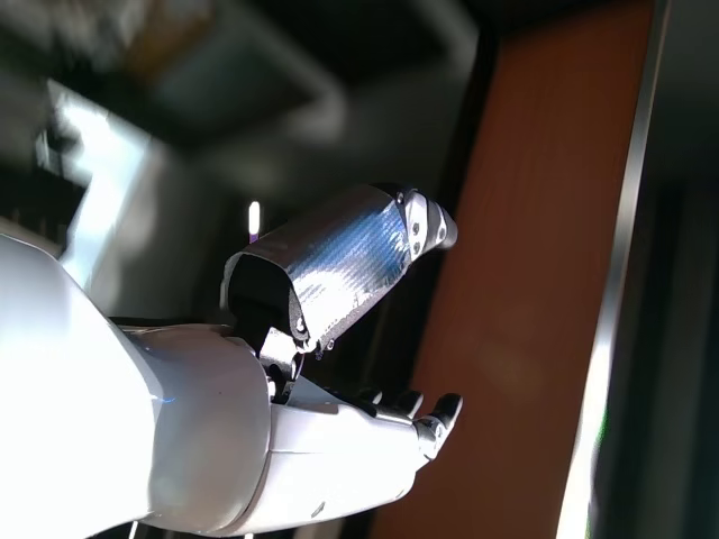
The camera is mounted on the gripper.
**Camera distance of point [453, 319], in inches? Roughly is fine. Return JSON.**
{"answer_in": 24}

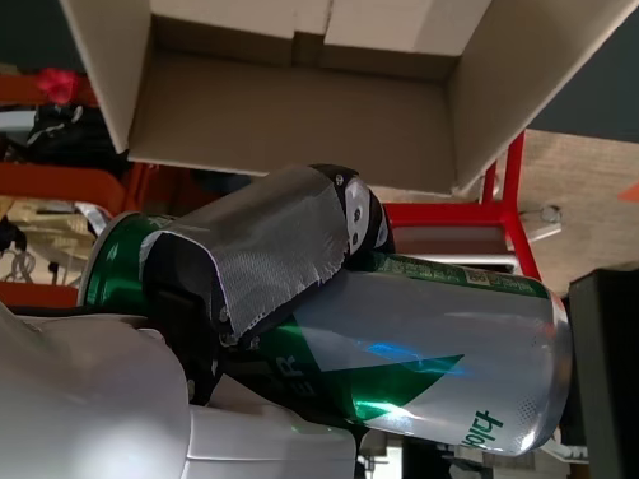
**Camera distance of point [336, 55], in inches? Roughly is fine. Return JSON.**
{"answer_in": 13}

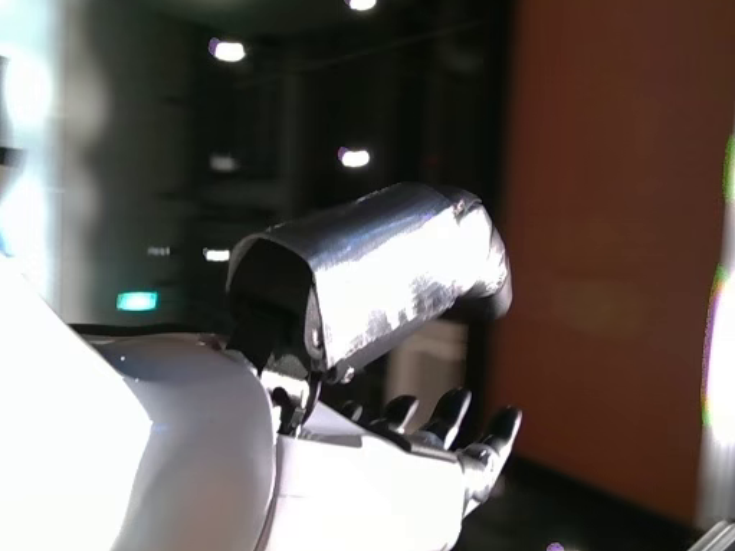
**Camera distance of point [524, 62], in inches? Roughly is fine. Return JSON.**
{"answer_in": 23}

